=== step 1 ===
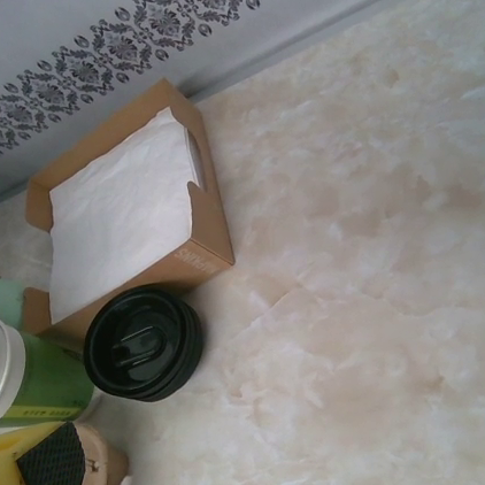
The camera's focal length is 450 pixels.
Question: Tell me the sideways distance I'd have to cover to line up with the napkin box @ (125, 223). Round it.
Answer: 0.17 m left.

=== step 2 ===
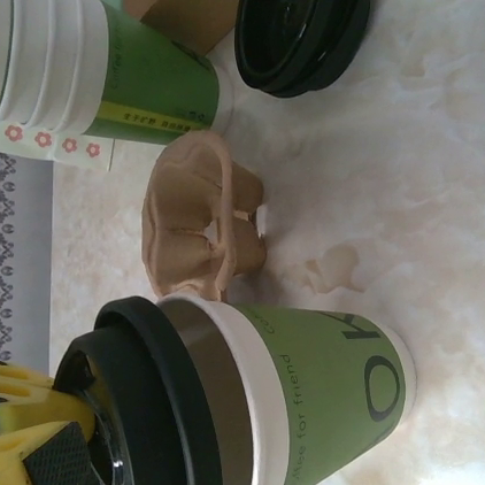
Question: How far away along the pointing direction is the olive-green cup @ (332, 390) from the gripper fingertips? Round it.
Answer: 0.06 m.

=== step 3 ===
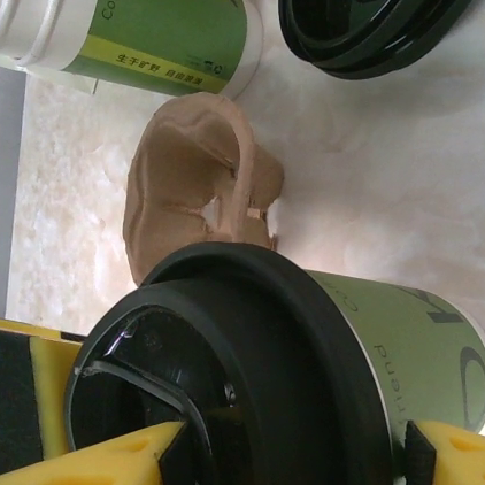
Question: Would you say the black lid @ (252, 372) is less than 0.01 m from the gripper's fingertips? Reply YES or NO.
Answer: NO.

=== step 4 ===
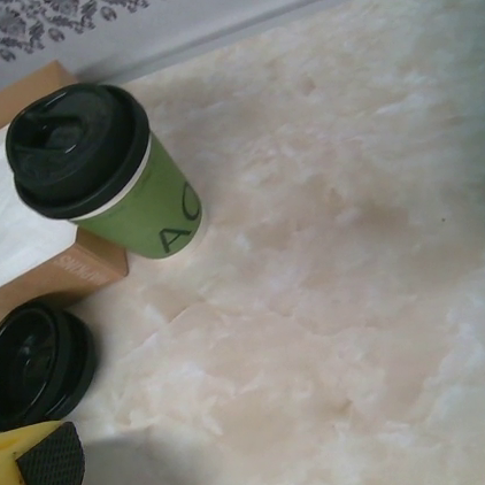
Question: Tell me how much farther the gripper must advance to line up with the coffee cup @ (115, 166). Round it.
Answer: 0.18 m.

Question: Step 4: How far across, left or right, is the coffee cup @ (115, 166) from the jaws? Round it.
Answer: 0.10 m left.

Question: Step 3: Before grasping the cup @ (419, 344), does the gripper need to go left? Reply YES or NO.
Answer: NO.

